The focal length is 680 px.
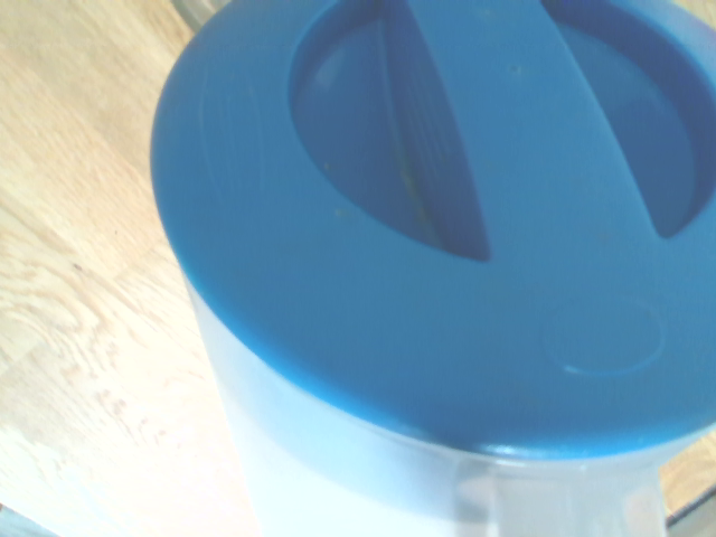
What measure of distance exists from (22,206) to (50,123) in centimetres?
4.7

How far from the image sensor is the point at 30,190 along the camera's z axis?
1.127 ft

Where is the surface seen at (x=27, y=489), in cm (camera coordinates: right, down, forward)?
(-21.0, 14.4, 43.3)

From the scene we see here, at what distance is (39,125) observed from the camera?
1.081 feet

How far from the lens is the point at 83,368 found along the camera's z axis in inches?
15.72

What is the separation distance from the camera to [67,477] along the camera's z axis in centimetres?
43.5

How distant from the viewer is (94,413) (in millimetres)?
416

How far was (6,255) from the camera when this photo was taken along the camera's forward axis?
0.36 meters

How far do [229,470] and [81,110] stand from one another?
0.842 ft

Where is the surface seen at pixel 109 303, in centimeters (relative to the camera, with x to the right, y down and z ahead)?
(-14.0, 2.3, 38.3)

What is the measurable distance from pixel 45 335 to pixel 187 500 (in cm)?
16.0

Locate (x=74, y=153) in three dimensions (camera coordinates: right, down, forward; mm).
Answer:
(-141, -54, 340)

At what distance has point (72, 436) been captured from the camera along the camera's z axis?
0.42 meters

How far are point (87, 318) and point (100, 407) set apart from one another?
0.213 feet

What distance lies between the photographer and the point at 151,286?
1.258 feet

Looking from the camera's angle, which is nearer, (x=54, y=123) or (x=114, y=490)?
(x=54, y=123)

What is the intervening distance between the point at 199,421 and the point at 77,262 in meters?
0.13

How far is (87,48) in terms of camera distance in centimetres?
31.8

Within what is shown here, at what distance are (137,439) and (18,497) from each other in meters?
0.08
